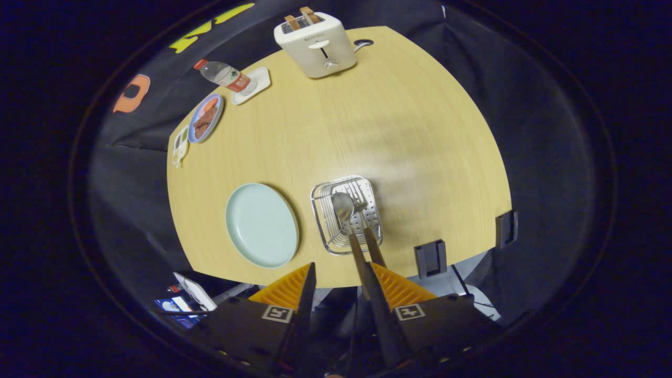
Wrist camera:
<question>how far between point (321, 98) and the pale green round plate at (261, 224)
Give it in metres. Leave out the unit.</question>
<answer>0.337</answer>
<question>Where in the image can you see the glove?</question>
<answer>glove not found</answer>
